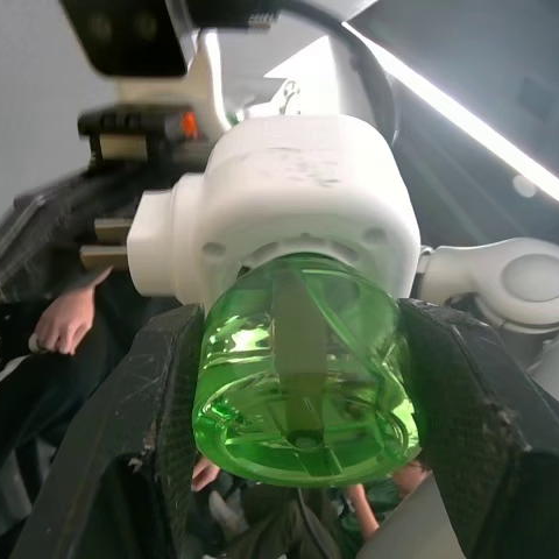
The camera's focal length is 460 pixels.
To fit around the green bottle at (x=303, y=404), the fingers should spread 39 millimeters.
